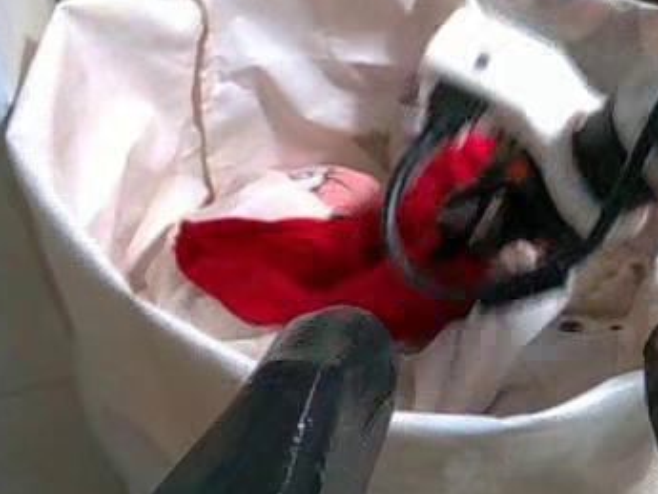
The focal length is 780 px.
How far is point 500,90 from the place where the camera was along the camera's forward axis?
0.32m

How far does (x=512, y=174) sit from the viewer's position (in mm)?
364

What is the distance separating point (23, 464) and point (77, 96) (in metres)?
0.23

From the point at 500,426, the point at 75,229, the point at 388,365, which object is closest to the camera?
the point at 388,365

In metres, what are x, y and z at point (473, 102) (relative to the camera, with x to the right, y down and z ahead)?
(0.062, -0.062, 0.329)

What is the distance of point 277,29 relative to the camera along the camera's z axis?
48.5 centimetres

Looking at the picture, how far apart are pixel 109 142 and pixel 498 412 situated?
239 millimetres

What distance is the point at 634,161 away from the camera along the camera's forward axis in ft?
0.96

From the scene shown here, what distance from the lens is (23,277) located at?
392mm

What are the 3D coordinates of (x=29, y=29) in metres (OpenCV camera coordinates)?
(-0.141, -0.104, 0.398)

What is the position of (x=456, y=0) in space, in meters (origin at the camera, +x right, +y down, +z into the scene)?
(0.081, -0.156, 0.489)

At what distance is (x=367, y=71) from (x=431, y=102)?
0.19 meters

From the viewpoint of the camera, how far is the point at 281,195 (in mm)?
497

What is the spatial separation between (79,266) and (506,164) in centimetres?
19.3

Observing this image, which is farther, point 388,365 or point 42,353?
point 42,353

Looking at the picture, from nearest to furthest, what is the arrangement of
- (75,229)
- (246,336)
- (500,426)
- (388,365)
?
1. (388,365)
2. (500,426)
3. (75,229)
4. (246,336)

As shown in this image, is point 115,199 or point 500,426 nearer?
point 500,426

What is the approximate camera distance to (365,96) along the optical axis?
53.2 cm

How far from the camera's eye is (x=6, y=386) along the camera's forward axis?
43.7 cm

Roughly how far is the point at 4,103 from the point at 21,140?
0.058ft

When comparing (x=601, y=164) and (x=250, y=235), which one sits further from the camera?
(x=250, y=235)

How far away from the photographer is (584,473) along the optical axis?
26.0cm

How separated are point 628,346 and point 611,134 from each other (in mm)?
91
